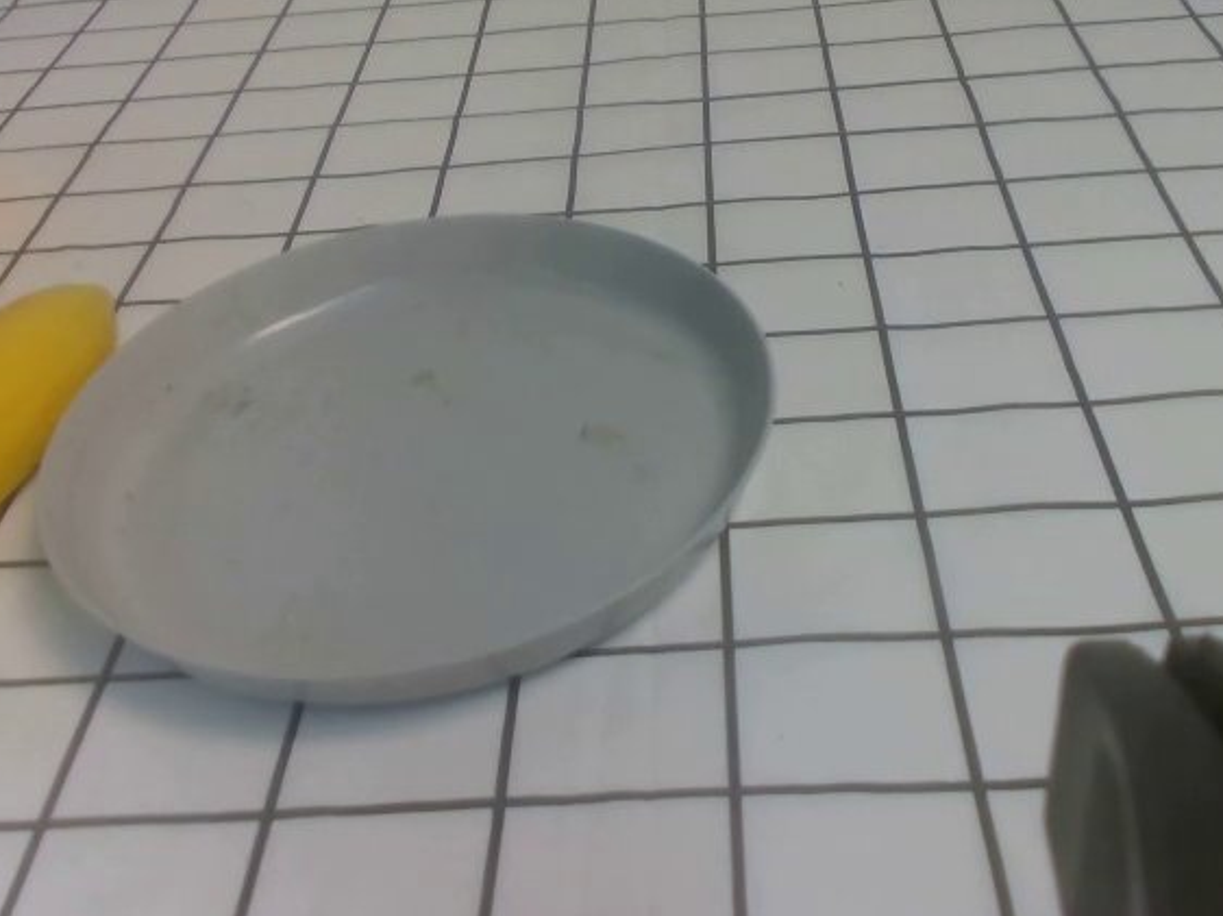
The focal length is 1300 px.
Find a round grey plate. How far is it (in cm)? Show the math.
Position in the image: (403, 460)
Edge pixels: (38, 507), (768, 416)
Apparent span = √((768 - 38)² + (507 - 416)²) = 736 px
Real span ≈ 17.6 cm
Depth = focal length × real span / apparent span = 1300 × 17.6 / 736 = 31.1 cm
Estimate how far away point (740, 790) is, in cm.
25.5
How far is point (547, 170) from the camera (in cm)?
44.8
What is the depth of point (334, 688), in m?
0.267
